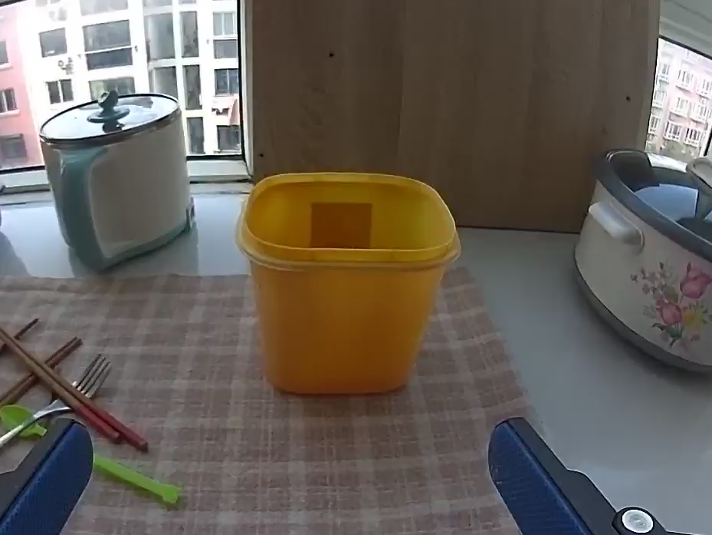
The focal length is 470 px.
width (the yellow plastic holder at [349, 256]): 11.9 cm
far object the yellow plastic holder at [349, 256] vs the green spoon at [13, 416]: the green spoon
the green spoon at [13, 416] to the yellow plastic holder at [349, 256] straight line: 29.5 cm
